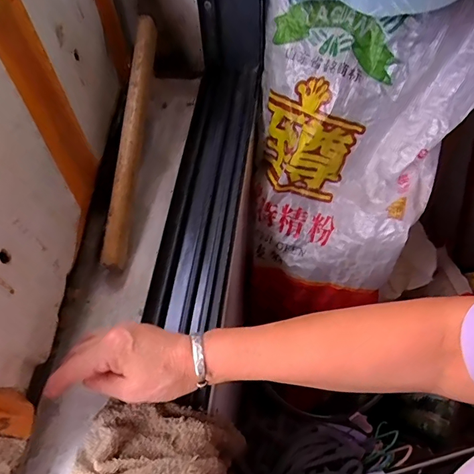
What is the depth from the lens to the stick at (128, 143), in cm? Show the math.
Opposite edges: (147, 15), (112, 269)
Physical size across the line of sight ≈ 31.2 cm
Apparent size = √((147 - 112)² + (269 - 15)²) = 256 px
Focal length ≈ 420 px
Distance = focal length × physical size / apparent size = 420 × 31.2 / 256 = 51.2 cm
